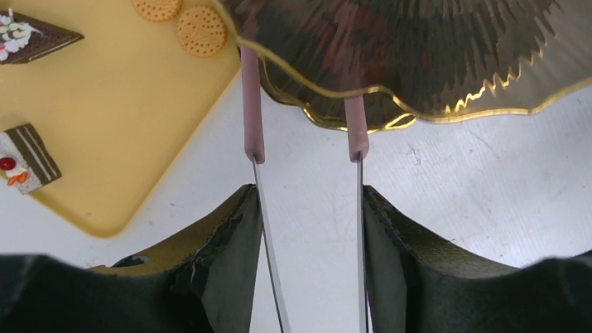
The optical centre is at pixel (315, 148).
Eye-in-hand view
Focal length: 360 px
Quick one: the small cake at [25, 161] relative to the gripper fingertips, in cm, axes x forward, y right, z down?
(20.2, -28.5, -0.5)
